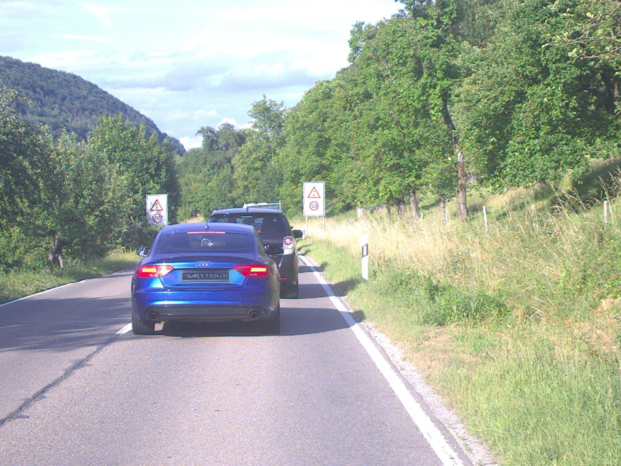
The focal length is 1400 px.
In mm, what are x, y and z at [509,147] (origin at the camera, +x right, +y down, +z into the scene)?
(5442, -2312, 38235)

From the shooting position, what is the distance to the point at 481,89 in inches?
1472

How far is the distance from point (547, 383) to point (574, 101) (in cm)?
2580

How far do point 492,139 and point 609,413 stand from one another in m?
29.2

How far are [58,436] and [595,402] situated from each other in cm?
363

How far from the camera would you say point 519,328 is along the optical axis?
16.6 metres

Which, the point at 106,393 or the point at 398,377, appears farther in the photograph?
the point at 398,377

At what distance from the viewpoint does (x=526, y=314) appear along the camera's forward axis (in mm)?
18287

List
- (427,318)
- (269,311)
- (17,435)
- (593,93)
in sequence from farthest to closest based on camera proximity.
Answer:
(593,93)
(427,318)
(269,311)
(17,435)

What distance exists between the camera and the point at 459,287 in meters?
20.8

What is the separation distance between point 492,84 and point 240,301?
22.4 m

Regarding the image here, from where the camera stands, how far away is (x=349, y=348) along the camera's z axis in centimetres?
1566

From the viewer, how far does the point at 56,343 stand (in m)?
16.4

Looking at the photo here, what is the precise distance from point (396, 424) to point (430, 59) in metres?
33.8

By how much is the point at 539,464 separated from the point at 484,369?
210 inches

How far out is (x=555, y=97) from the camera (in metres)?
36.2

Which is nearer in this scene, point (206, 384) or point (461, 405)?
point (461, 405)

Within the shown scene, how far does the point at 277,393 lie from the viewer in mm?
11810

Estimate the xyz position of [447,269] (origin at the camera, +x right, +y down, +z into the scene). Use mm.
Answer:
(2493, 673, 25510)

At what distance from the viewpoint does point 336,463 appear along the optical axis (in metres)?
8.53

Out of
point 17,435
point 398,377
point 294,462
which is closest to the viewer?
point 294,462

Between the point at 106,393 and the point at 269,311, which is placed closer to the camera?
the point at 106,393

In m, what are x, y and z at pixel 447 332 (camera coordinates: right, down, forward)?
(1.57, 1.14, 16.10)
